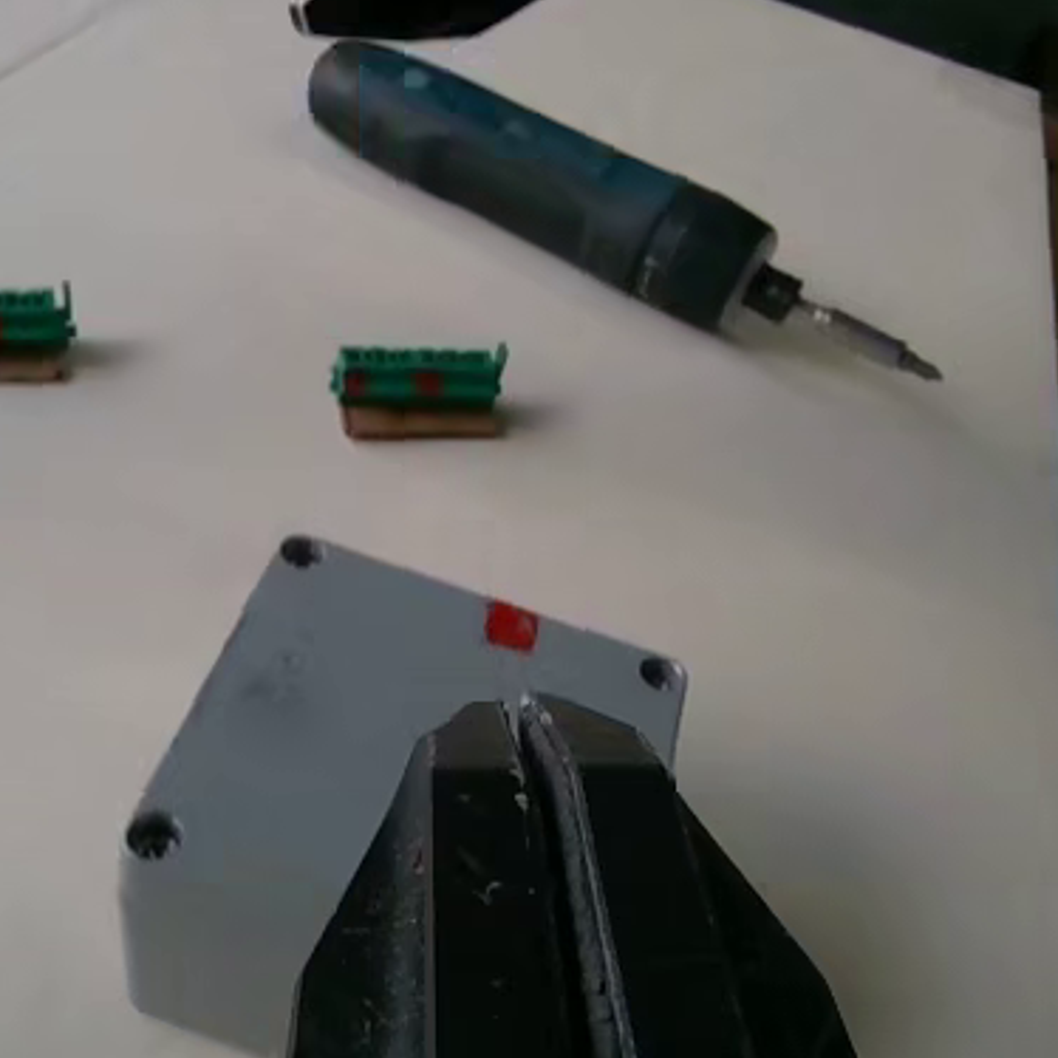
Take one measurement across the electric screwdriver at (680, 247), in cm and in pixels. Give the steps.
Actual size: about 24.0 cm
Opposite edges: (315, 65), (938, 376)
Apparent size = sqrt((938 - 315)^2 + (376 - 65)^2) = 696 px
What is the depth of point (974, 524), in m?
0.335
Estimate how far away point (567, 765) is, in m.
0.077
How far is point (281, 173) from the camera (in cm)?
38.5
